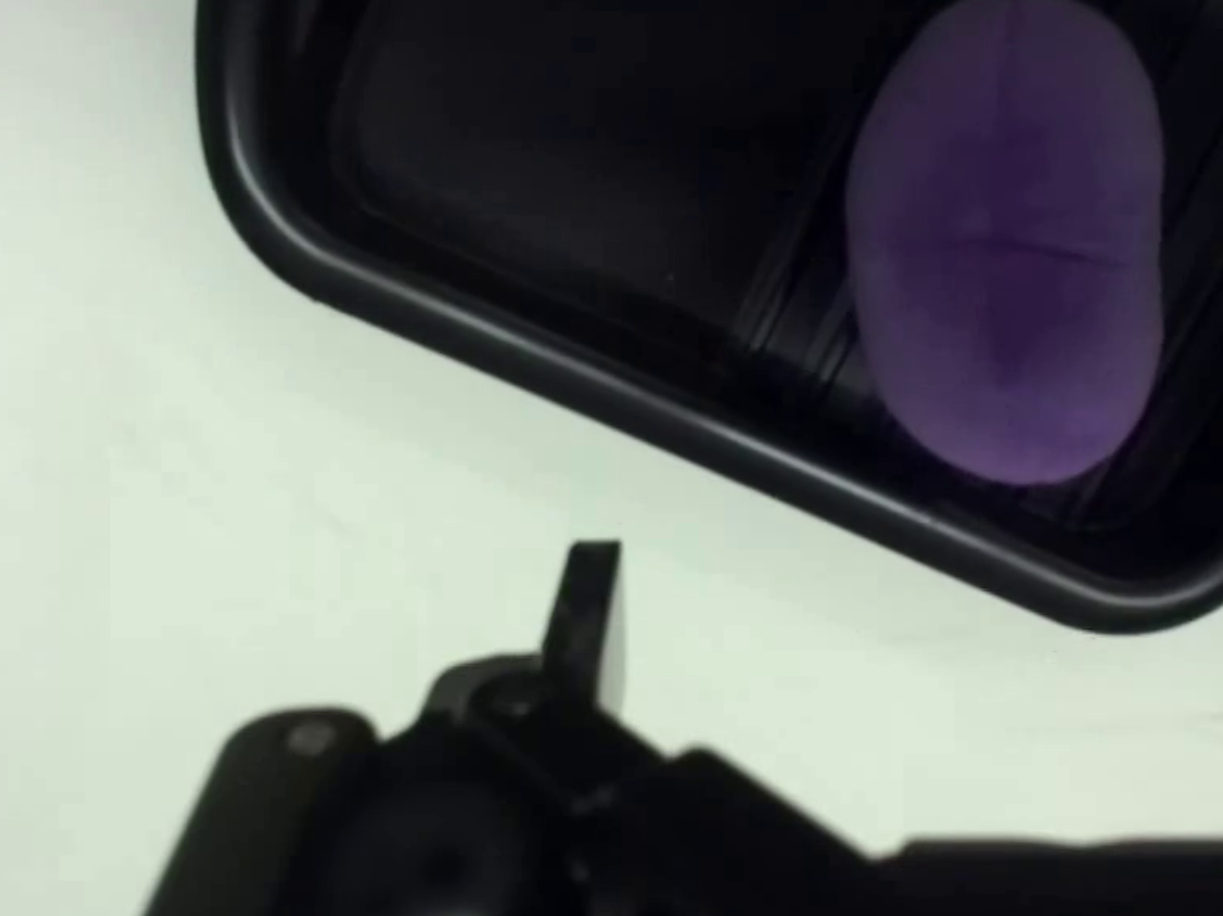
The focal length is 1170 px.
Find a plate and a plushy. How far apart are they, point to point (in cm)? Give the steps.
Plate: at (619, 115), depth ~ 25.2 cm
Plushy: at (1011, 242), depth ~ 19.3 cm
Difference in the image plane ~ 7.8 cm
Depth difference = 25.2 - 19.3 = 5.9 cm
Distance = sqrt(difference in the image plane**2 + depth difference**2) = sqrt(7.8**2 + 5.9**2) = 9.8 cm
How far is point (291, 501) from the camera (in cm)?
27.5
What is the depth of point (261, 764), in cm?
10.4
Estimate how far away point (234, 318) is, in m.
0.263
